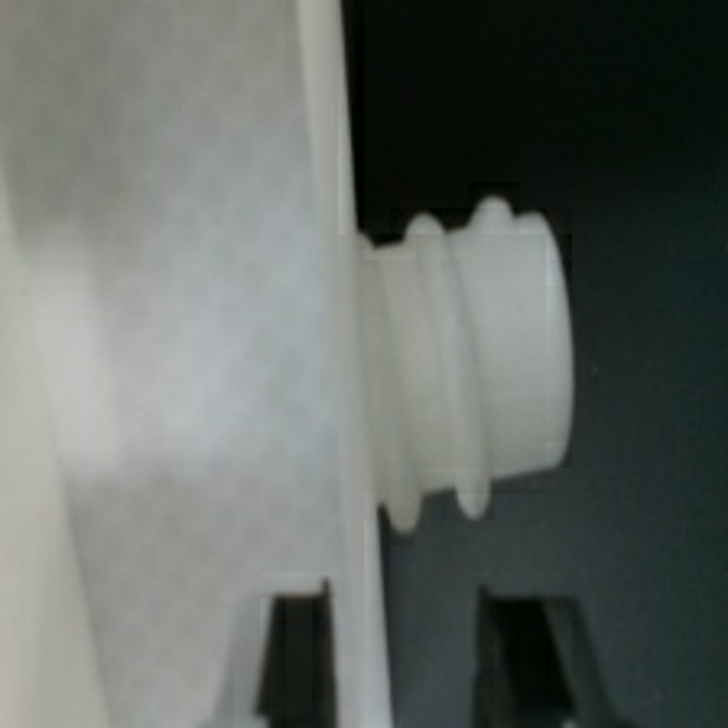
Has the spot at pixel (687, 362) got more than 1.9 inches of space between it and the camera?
yep
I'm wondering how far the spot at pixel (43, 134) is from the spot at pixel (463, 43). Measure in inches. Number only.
3.0
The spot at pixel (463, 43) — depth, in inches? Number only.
3.7
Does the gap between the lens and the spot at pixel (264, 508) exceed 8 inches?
nope
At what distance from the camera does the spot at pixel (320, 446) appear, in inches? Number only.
4.1
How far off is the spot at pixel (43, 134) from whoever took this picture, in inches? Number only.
3.6
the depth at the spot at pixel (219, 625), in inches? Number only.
4.4
